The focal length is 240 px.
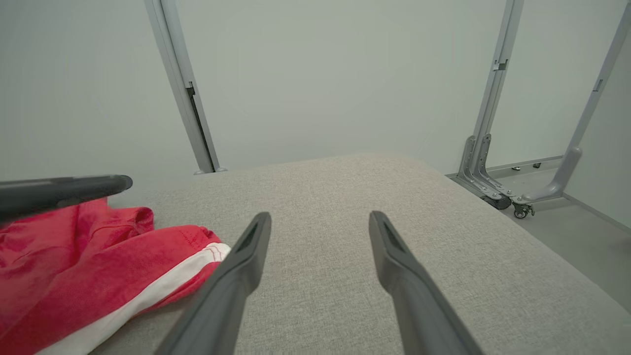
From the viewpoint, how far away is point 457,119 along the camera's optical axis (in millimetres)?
914

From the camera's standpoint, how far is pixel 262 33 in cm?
65.5

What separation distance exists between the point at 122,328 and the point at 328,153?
0.74 meters

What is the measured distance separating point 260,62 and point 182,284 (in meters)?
0.64

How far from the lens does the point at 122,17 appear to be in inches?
22.51

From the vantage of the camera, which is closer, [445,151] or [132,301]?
[132,301]

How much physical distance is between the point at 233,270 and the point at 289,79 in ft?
2.39

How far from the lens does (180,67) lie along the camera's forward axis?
65.4cm

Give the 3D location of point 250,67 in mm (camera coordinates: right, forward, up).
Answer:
(-179, 688, 315)

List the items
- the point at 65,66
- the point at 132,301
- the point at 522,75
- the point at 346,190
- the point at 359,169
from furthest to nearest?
the point at 522,75, the point at 65,66, the point at 359,169, the point at 346,190, the point at 132,301

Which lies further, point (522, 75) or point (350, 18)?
point (522, 75)

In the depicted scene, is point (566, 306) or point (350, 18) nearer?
point (566, 306)

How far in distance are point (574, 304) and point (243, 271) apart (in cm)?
28.9

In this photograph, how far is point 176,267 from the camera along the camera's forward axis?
0.21 m

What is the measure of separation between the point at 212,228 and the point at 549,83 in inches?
50.74

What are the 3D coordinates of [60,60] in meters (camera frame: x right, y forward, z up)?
(-0.642, 0.582, 0.301)

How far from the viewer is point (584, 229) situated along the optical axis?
790 millimetres

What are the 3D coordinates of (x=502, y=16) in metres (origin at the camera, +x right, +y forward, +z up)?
(0.613, 0.759, 0.531)

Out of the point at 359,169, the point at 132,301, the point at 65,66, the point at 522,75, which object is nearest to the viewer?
the point at 132,301

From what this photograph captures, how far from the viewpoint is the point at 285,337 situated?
0.19m

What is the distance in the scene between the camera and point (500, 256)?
0.25 meters

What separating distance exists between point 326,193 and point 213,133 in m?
0.53

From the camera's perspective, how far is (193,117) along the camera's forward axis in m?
0.72
